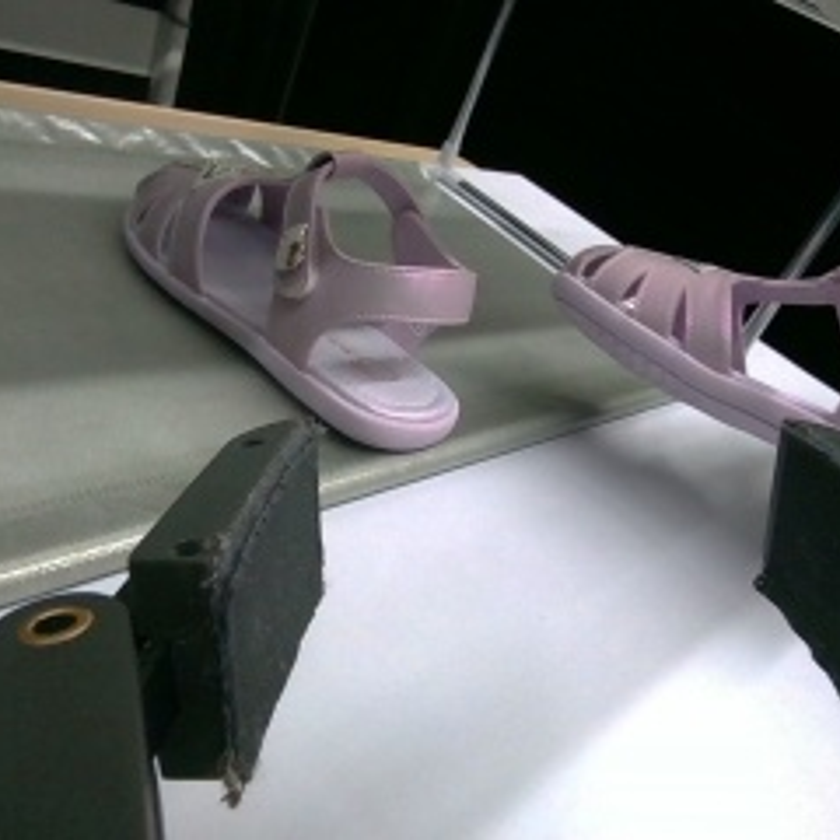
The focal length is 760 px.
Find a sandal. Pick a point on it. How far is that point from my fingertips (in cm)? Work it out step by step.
Where the fingertips would meet: at (548, 463), depth ≈ 11.2 cm
Sandal: at (327, 313), depth ≈ 23.7 cm
Ahead = object depth - fingertip depth = 23.7 - 11.2 = 12.5 cm
Right of the fingertips ≈ -5.7 cm
Down from the fingertips ≈ -4.0 cm
Distance = √(ahead² + right² + down²) = √(12.5² + (-5.7)² + (-4.0)²) = 14.3 cm
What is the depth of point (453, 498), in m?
0.26
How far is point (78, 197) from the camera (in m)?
0.32
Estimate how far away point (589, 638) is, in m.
0.23
